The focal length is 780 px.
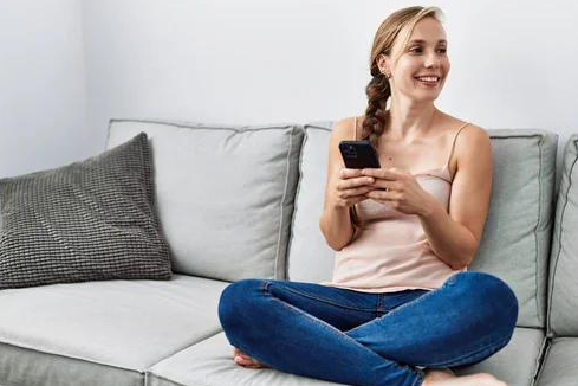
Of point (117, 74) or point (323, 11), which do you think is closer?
point (323, 11)

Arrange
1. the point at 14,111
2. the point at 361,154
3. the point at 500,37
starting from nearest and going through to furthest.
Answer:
the point at 361,154, the point at 500,37, the point at 14,111

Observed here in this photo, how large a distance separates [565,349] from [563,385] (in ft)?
0.81

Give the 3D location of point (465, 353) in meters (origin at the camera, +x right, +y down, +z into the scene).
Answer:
(0.36, 0.33, 1.58)

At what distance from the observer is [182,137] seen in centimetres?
252

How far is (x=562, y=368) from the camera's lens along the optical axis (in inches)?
66.3

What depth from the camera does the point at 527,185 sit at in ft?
6.49

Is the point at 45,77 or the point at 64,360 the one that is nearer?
the point at 64,360

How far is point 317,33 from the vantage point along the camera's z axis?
99.4 inches

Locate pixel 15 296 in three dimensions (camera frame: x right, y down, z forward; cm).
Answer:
(-76, 29, 216)

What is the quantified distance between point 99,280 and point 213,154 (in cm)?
51

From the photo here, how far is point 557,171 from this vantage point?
6.89 ft

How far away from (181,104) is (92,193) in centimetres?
58

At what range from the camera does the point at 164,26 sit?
9.32ft

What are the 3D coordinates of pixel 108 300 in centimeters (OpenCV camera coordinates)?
(-49, 29, 212)

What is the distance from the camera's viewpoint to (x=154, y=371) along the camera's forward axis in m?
1.74

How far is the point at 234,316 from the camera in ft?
5.49

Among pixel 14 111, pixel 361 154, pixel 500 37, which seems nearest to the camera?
pixel 361 154

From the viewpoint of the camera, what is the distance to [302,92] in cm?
258

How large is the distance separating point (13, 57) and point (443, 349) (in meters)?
1.99

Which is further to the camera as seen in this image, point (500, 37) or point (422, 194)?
point (500, 37)

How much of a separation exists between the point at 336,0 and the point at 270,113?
0.44 meters

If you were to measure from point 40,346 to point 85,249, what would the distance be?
18.5 inches
